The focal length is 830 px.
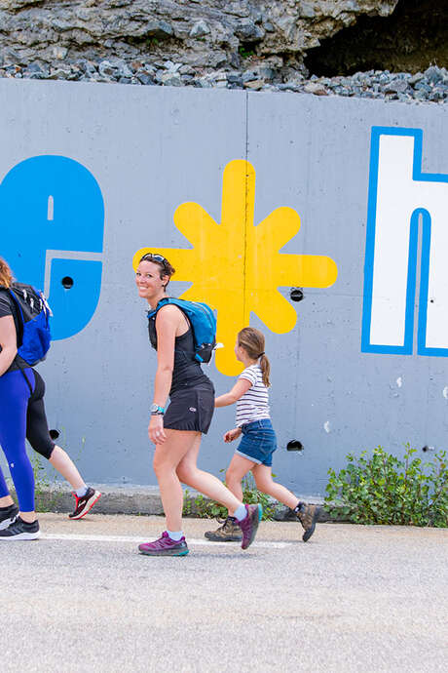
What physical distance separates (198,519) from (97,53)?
6336 millimetres

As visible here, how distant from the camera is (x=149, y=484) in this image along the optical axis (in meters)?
6.89

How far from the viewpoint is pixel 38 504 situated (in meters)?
6.57

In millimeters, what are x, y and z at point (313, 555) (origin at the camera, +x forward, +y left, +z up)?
(5211, -558, -1369)

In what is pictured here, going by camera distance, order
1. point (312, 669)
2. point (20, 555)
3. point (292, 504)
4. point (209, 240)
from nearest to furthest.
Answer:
point (312, 669)
point (20, 555)
point (292, 504)
point (209, 240)

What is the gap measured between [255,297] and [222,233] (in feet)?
1.98

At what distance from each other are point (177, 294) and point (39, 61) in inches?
187

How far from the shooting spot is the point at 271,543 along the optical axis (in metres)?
5.61

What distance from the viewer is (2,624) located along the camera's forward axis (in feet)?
11.5

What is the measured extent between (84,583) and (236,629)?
0.99 m

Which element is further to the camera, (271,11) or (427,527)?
(271,11)

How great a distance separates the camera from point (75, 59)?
10219mm

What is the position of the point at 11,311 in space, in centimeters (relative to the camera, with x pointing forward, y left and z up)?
(530, 136, 16)

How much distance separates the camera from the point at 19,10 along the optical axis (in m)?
10.4

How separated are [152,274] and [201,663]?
8.10 feet

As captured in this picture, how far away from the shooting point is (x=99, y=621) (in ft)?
11.8

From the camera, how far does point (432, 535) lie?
6.16m

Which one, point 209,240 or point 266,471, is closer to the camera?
point 266,471

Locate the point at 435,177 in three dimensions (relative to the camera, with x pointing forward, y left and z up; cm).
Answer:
(702, -179, 134)

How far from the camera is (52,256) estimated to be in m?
6.94

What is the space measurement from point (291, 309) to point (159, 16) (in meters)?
5.16

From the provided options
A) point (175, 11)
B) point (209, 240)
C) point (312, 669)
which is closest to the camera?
point (312, 669)

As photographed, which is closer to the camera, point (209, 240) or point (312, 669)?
point (312, 669)
